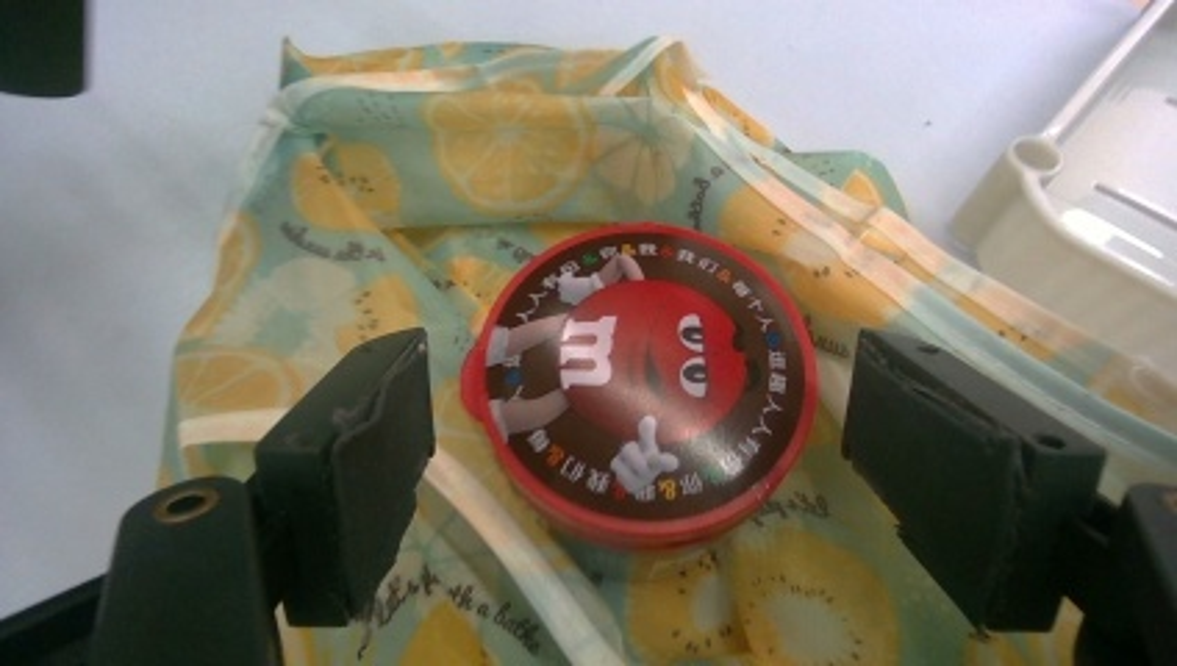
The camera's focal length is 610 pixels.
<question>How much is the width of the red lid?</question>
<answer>0.06 meters</answer>
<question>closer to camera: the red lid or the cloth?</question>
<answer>The red lid</answer>
